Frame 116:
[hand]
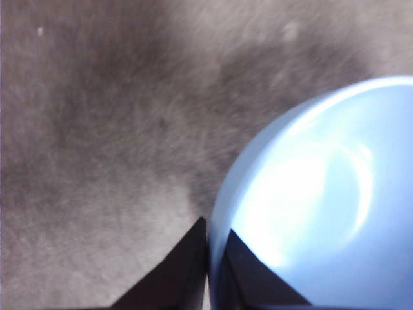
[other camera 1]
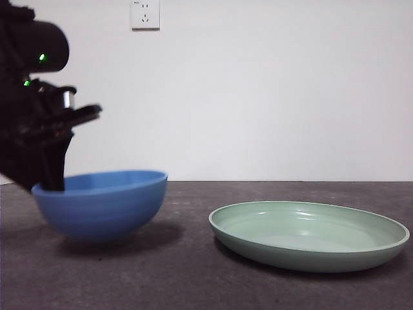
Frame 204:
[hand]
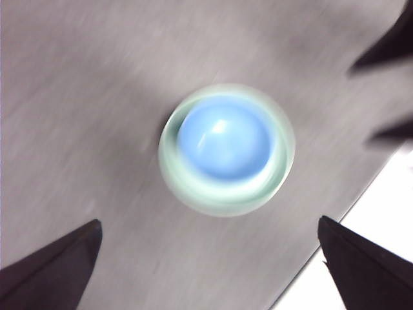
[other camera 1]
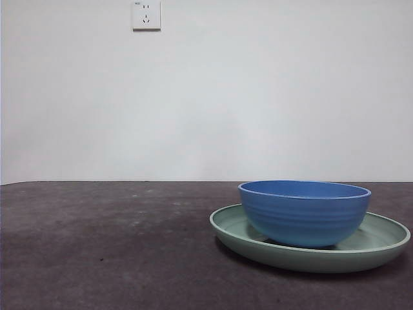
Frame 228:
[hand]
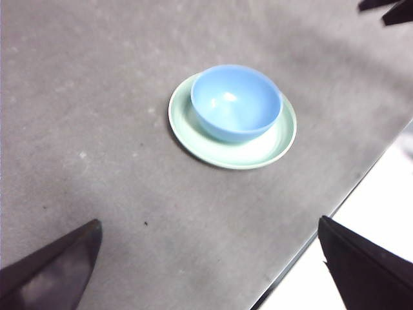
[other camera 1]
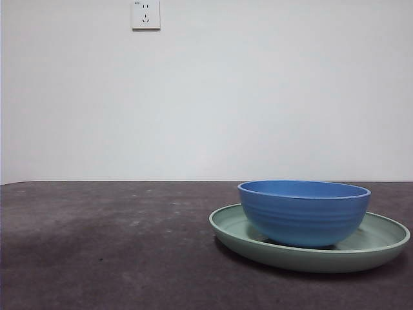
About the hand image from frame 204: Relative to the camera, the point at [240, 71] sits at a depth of 0.514 m.
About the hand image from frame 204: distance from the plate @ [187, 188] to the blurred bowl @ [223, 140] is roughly 0.096 m
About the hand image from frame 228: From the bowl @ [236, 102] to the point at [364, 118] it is 0.233 m.
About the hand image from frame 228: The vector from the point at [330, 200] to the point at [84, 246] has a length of 0.377 m.
